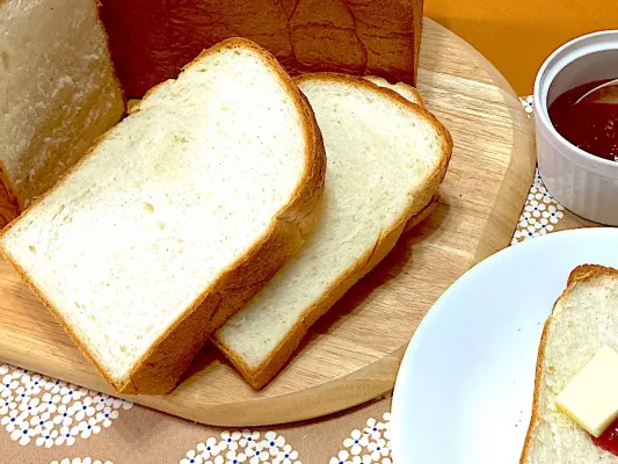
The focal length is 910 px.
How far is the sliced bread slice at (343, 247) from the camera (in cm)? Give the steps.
Endpoints: (360, 79), (260, 388)
Actual span ≈ 18.1 cm
Span in the image = √((360 − 260)² + (388 − 79)²) = 325 px
Depth = focal length × actual span ÷ span in the image = 910 × 18.1 ÷ 325 = 50.7 cm
